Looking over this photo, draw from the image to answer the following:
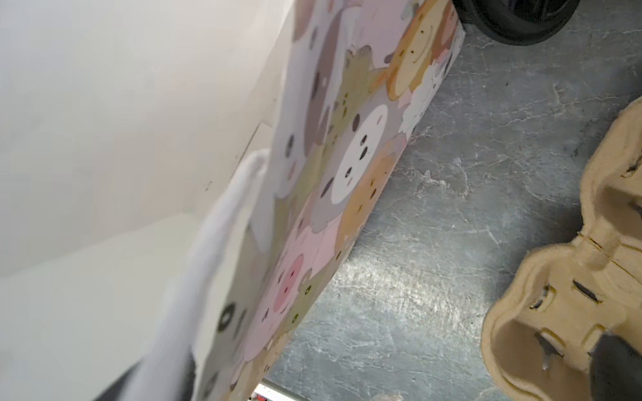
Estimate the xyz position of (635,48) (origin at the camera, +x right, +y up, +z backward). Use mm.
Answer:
(217, 96, -261)

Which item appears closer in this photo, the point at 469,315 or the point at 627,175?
the point at 627,175

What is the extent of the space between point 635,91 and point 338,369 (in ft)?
0.994

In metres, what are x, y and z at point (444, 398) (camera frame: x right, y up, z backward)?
(0.098, -0.138, -0.355)

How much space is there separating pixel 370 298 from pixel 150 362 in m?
0.297

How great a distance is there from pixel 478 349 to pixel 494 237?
0.262 ft

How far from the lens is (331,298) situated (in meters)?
0.381

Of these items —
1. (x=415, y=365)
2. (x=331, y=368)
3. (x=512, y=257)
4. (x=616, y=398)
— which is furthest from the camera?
(x=331, y=368)

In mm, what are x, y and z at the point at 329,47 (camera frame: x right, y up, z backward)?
(2, 28, -82)

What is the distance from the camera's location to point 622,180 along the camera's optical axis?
275 millimetres

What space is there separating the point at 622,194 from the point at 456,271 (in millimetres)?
129

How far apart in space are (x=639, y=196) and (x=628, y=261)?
0.165 feet

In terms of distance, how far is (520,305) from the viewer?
284mm

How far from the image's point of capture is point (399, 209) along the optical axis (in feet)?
1.135

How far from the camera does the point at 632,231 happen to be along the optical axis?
253 millimetres

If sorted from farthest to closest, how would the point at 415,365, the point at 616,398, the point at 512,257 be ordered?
the point at 415,365, the point at 512,257, the point at 616,398

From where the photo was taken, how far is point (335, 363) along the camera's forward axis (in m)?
0.389

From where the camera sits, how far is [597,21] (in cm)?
26.7

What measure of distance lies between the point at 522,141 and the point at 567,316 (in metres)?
0.120

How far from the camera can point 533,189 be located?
30.4cm

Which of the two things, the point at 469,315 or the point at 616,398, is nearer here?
the point at 616,398

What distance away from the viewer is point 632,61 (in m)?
0.263
